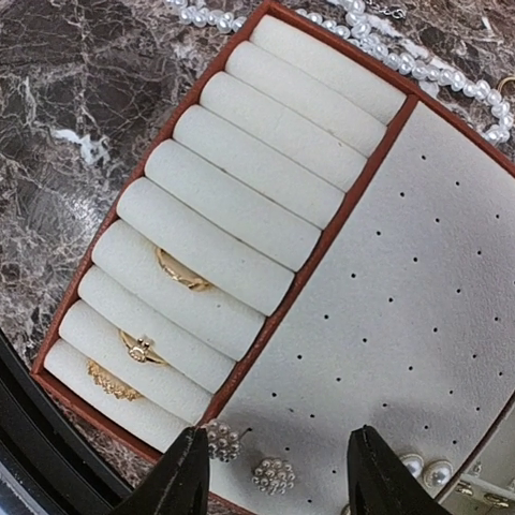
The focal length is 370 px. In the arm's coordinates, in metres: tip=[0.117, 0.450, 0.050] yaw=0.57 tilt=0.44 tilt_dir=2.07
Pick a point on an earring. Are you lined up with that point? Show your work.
Earring: at (274, 476)
Spot straight below the gripper: (277, 424)
Offset right in the picture ≈ -0.001 m
Offset up in the picture ≈ -0.018 m
Picture right, in the arm's axes = (cos(yaw), sin(yaw)) = (cos(0.57), sin(0.57)) = (0.842, 0.540)
Picture up, in the arm's axes = (-sin(yaw), cos(yaw)) = (-0.540, 0.842)
Move = offset right * picture right + offset up * picture up = -0.001 * (0.842, 0.540) + (-0.018) * (-0.540, 0.842) = (0.009, -0.016) m
New position = tip + move = (0.117, 0.450) + (0.009, -0.016) = (0.126, 0.434) m
Distance to move = sqrt(0.009^2 + (-0.016)^2) = 0.018 m
Lined up (within 0.02 m)? 0.018 < 0.02, so yes
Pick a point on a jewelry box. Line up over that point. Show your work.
Jewelry box: at (320, 262)
Spot straight below the gripper: (277, 424)
Offset right in the picture ≈ 0.013 m
Offset up in the picture ≈ 0.051 m
Picture right, in the arm's axes = (cos(yaw), sin(yaw)) = (cos(0.57), sin(0.57)) = (0.842, 0.540)
Picture up, in the arm's axes = (-sin(yaw), cos(yaw)) = (-0.540, 0.842)
Move = offset right * picture right + offset up * picture up = 0.013 * (0.842, 0.540) + 0.051 * (-0.540, 0.842) = (-0.017, 0.050) m
New position = tip + move = (0.117, 0.450) + (-0.017, 0.050) = (0.100, 0.500) m
Distance to move = sqrt((-0.017)^2 + 0.050^2) = 0.053 m
Lined up before the move (within 0.02 m)? 0.053 >= 0.02, so no
